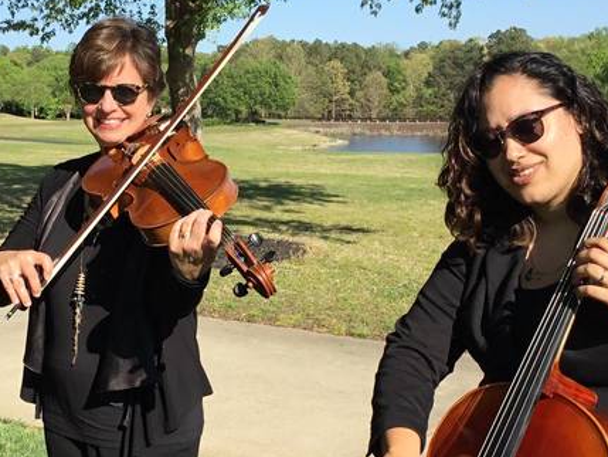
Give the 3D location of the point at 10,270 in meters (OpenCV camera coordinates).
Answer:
(-0.70, 0.10, 2.34)

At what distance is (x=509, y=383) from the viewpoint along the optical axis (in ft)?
6.61

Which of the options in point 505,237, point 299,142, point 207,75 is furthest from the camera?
point 299,142

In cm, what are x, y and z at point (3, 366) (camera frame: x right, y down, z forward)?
(-211, 98, 688)

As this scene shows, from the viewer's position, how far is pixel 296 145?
167 feet

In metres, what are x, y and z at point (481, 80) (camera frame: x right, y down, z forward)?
(0.37, -0.31, 2.17)

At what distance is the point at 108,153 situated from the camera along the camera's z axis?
2652 mm

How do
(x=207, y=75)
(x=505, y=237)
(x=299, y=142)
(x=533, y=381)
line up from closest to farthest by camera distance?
(x=533, y=381)
(x=505, y=237)
(x=207, y=75)
(x=299, y=142)

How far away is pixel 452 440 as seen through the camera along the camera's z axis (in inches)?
81.0

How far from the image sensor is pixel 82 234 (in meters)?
2.45

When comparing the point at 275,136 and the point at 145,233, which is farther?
the point at 275,136

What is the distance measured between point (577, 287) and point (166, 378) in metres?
1.05

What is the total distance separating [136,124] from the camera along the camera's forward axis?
264 centimetres

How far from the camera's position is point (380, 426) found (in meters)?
2.15

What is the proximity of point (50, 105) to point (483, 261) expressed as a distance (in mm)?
70927

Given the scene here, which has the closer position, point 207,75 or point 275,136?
point 207,75

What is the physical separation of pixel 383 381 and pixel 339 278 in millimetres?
8357

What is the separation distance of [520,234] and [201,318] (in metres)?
6.43

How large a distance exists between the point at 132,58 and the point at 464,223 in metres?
0.96

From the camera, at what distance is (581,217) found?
2150mm

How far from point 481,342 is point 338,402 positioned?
13.5ft

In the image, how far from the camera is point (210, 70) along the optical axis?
8.99 feet

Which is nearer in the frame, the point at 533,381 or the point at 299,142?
the point at 533,381
